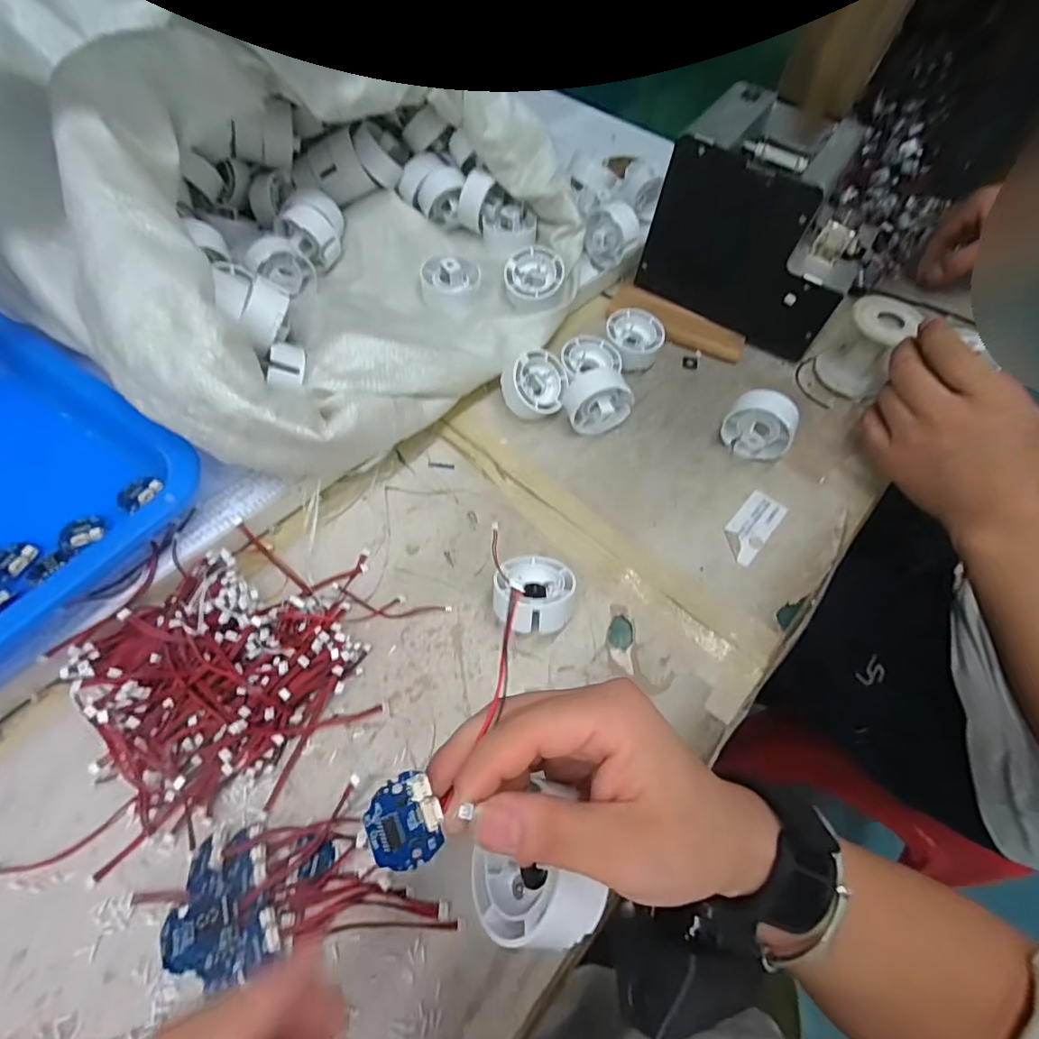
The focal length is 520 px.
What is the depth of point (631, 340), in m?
0.463
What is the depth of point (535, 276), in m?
0.456
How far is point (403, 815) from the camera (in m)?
0.160
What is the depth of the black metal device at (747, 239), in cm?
48.6
